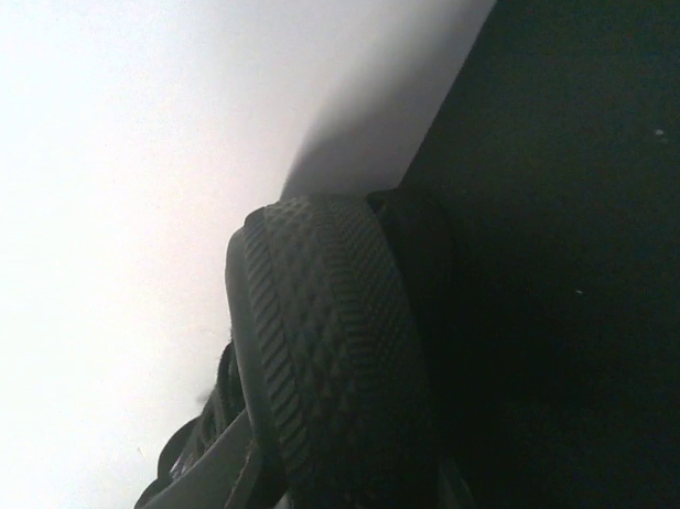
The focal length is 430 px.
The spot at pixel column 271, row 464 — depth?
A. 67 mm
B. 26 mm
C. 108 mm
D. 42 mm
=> A
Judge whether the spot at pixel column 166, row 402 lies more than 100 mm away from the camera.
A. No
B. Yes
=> B
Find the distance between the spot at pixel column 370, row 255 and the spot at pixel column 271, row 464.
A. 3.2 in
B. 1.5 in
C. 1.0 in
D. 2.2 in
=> B
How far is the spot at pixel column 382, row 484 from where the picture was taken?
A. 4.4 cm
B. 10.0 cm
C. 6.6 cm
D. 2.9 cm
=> C
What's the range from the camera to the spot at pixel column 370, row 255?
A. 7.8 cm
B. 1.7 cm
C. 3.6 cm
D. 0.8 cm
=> A
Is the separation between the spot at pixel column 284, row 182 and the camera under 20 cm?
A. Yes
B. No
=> A
